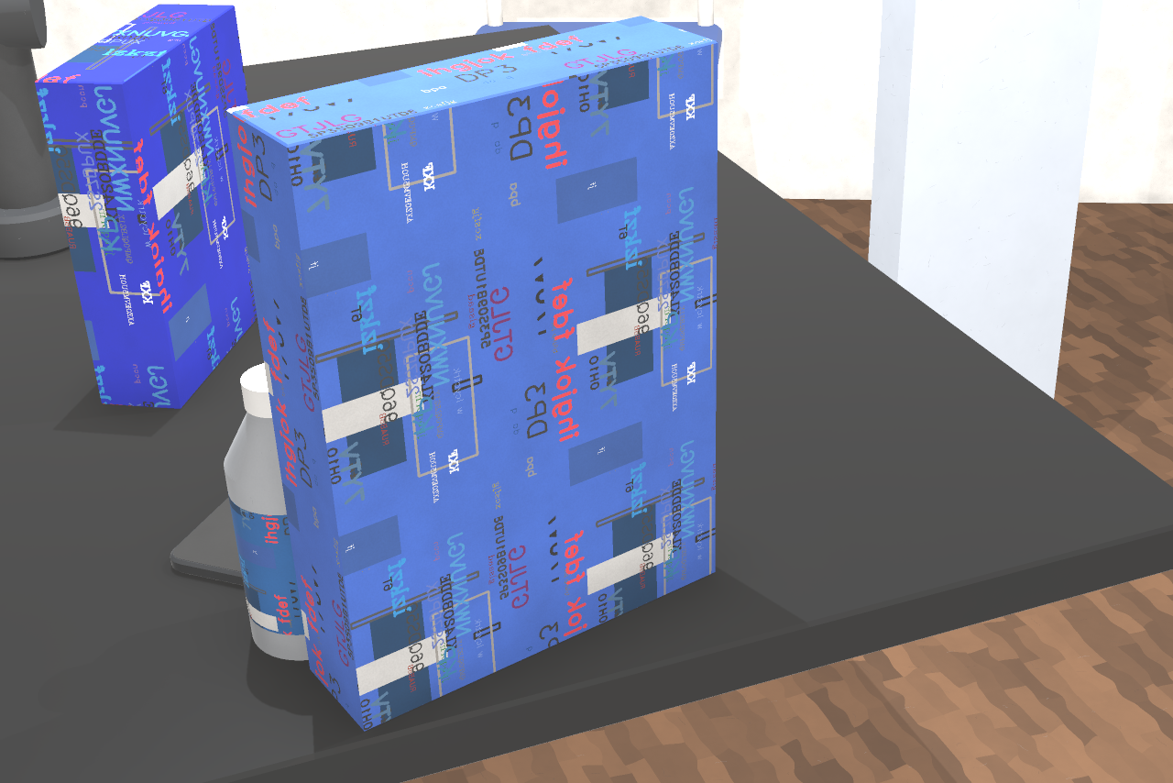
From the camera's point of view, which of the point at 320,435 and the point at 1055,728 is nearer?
the point at 320,435

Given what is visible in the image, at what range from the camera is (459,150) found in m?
0.61

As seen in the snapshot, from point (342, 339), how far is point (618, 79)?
0.15 meters

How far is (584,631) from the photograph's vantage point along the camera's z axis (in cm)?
75.4

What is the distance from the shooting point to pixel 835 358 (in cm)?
99.4

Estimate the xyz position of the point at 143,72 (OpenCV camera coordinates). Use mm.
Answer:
(-252, -181, 890)

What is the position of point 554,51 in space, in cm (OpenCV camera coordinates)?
(-1.3, -14.2, 65.7)

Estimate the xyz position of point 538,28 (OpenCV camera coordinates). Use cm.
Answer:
(-5.2, -39.0, 168.7)

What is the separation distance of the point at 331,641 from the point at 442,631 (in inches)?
1.94

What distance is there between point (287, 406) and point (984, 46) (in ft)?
4.73

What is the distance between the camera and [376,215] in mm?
598

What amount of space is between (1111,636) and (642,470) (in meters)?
1.40

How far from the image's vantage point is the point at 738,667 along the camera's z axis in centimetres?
75.0

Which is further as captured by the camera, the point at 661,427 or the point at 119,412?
the point at 119,412

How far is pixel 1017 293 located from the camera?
207.9 cm

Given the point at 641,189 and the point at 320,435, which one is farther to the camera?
the point at 641,189

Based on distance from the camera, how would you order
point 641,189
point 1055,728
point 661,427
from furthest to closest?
point 1055,728
point 661,427
point 641,189

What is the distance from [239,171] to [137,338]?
36.2cm

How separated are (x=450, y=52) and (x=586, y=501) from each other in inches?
39.13

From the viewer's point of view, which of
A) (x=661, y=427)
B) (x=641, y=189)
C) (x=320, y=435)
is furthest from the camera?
(x=661, y=427)

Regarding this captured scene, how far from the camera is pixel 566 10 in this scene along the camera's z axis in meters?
3.14

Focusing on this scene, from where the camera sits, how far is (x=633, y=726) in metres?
1.84

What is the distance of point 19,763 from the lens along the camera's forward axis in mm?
686
